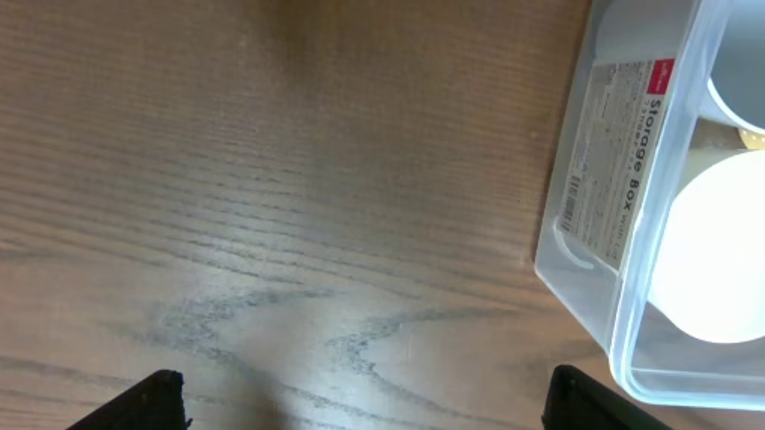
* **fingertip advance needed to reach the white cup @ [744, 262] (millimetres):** 87
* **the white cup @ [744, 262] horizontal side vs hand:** right
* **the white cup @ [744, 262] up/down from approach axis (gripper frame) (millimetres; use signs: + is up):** -23
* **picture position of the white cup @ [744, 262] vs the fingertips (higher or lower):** higher
